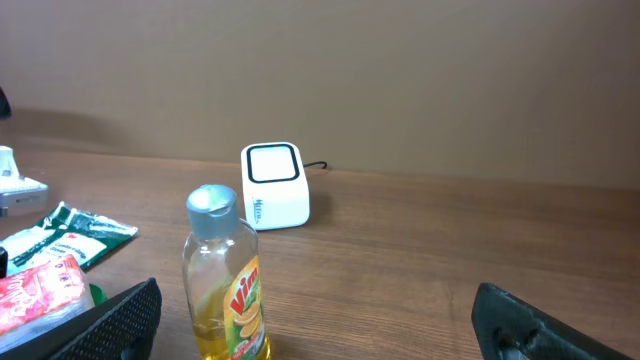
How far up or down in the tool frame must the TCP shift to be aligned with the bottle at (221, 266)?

You'd move 2.6 inches down.

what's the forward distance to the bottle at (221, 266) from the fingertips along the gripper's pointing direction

About 3.7 inches.

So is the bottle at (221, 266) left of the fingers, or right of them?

For the bottle at (221, 266), it's left.

